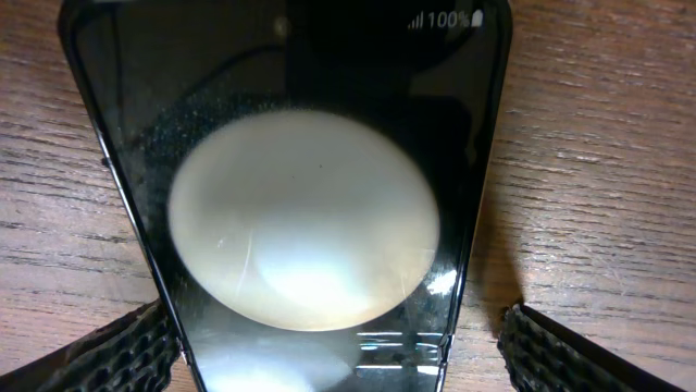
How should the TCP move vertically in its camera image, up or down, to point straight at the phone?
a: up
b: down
a: up
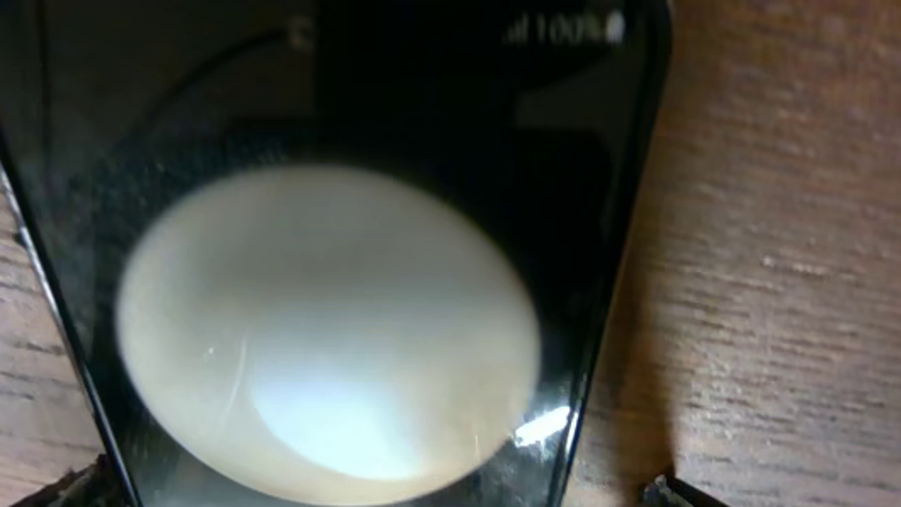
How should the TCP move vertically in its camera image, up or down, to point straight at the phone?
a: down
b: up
b: up
